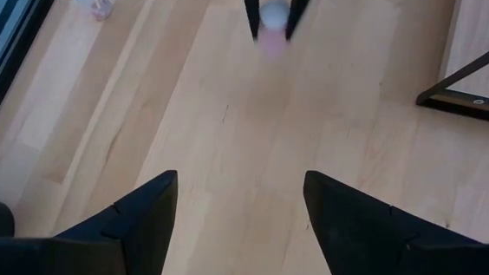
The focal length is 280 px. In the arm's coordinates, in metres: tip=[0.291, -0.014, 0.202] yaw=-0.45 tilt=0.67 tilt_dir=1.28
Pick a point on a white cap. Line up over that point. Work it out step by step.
White cap: pixel (275, 9)
Spot straight below the gripper: (248, 214)
Offset right in the picture: about 0.030 m
Offset up in the picture: about 0.159 m
Picture right, in the arm's axes = (cos(yaw), sin(yaw)) = (cos(-0.45), sin(-0.45)) = (0.900, -0.435)
Picture up, in the arm's axes = (-sin(yaw), cos(yaw)) = (0.435, 0.900)
Move = offset right * picture right + offset up * picture up = 0.030 * (0.900, -0.435) + 0.159 * (0.435, 0.900) = (0.096, 0.130) m
Target = tip + move = (0.291, -0.014) + (0.096, 0.130) = (0.387, 0.116) m
Distance to move = sqrt(0.096^2 + 0.130^2) = 0.162 m
Lined up before the move (within 0.02 m)? 0.162 >= 0.02, so no
